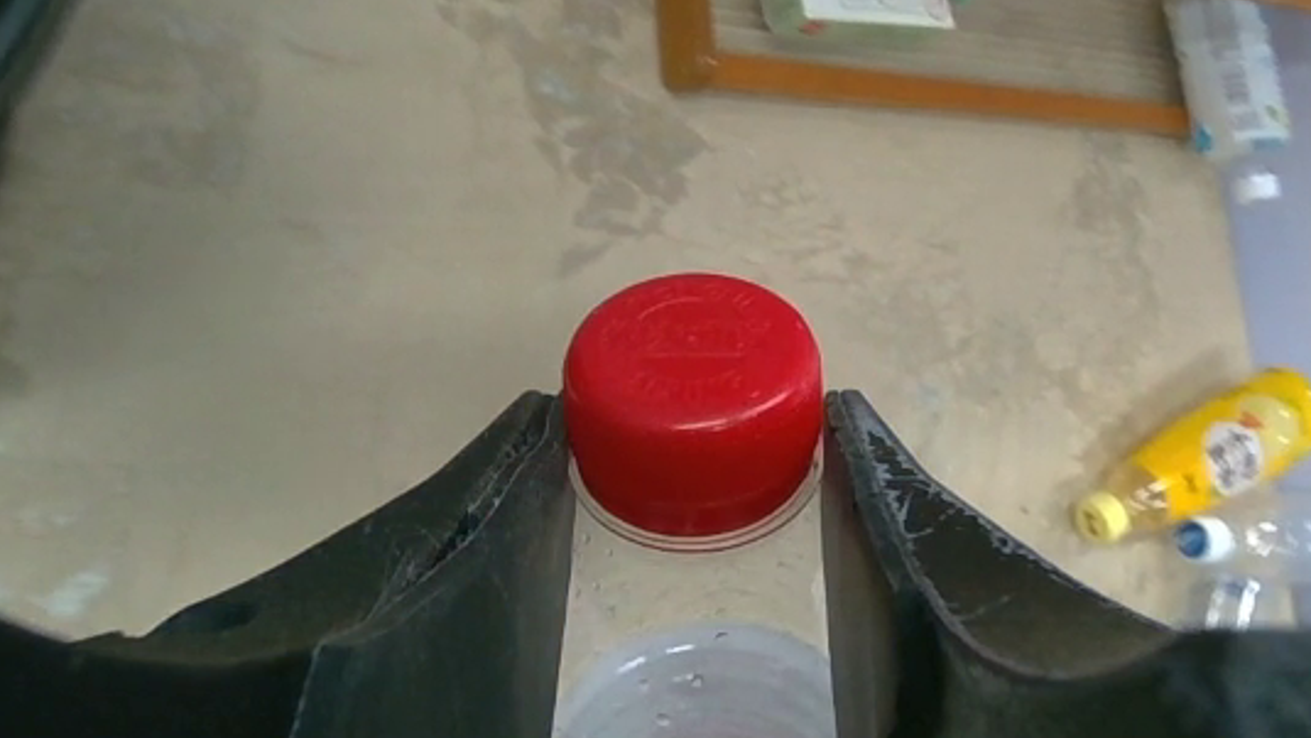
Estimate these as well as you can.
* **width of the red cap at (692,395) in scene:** 0.03 m
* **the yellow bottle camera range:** 0.71 m
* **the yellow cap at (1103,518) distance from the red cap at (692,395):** 0.61 m
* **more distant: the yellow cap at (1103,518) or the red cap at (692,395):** The yellow cap
